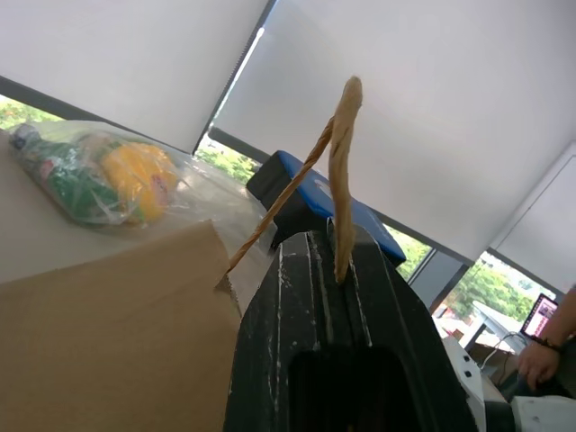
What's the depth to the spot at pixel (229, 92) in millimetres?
783

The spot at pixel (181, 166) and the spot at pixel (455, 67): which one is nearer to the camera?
spot at pixel (181, 166)

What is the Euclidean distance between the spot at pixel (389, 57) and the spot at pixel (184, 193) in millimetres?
685

